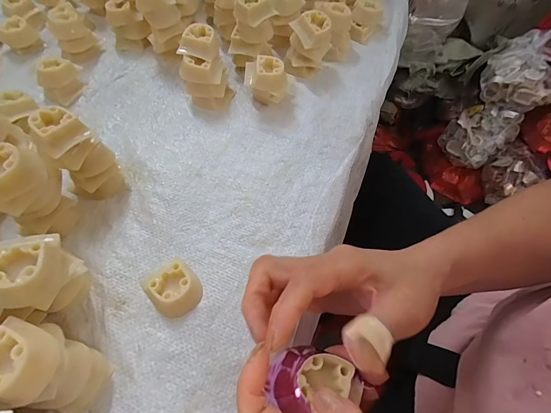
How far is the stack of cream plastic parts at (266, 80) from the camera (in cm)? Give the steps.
Endpoints: (244, 80), (294, 80)
Real span ≈ 5.5 cm
Apparent span = 294 − 244 = 50 px
Focal length ≈ 330 px
Distance from the camera = focal length × real span ÷ apparent span = 330 × 5.5 ÷ 50 = 36.3 cm
